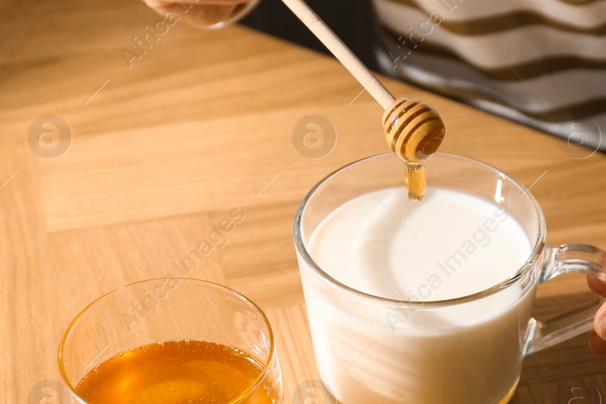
The depth of the wooden honey dipper at x=399, y=112 is 50.2 centimeters.
The depth of the glass mug at x=436, y=336 is 49.2 centimeters.
